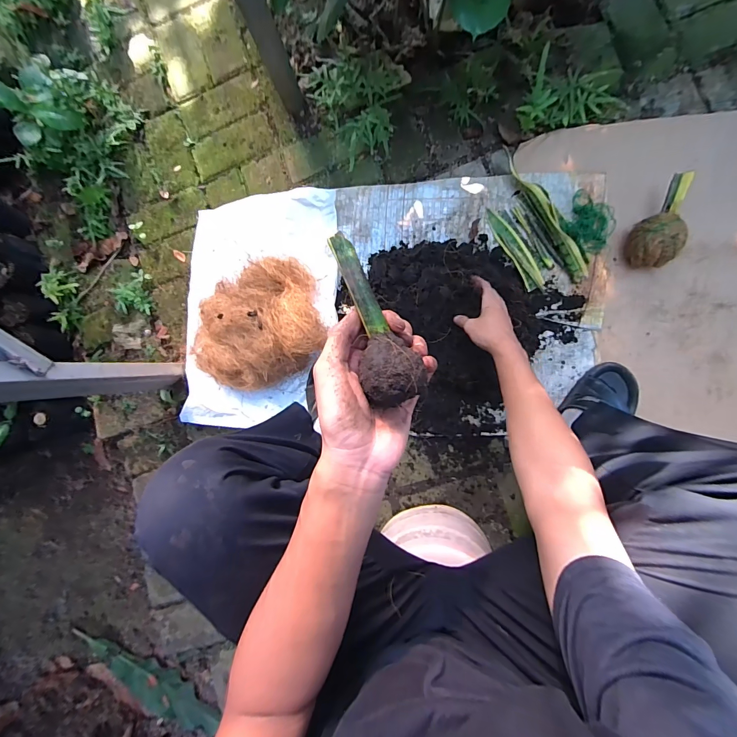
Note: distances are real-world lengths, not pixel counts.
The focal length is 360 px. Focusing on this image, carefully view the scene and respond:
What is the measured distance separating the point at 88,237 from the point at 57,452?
56.4 centimetres

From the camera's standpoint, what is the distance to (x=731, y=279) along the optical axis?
0.683m

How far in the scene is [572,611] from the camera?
29.0 centimetres

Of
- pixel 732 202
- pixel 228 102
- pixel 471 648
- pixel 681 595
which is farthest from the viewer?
pixel 228 102

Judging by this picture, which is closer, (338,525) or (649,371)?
(338,525)

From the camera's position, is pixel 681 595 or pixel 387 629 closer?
pixel 681 595

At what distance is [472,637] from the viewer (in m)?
0.402

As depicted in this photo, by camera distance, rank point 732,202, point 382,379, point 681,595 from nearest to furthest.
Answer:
point 382,379 → point 681,595 → point 732,202

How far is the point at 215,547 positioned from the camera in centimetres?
28.1

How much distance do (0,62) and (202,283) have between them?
791 mm

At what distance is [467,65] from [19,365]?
97.3cm

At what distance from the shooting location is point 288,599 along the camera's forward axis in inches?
10.95

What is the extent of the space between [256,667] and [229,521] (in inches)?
4.76

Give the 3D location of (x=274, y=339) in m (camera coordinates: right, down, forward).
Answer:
(-0.190, -0.059, 0.718)

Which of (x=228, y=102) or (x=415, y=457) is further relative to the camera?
(x=228, y=102)

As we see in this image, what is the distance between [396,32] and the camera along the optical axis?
820 millimetres

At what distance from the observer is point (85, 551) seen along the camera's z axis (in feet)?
3.166

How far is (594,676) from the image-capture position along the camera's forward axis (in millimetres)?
250

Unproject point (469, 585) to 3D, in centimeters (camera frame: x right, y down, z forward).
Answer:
(12.9, 27.7, 45.4)

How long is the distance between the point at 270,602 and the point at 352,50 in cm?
105.9

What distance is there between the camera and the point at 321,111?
2.687ft

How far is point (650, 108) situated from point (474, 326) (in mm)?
615

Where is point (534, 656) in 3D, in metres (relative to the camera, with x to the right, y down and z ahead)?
(0.179, 0.310, 0.383)
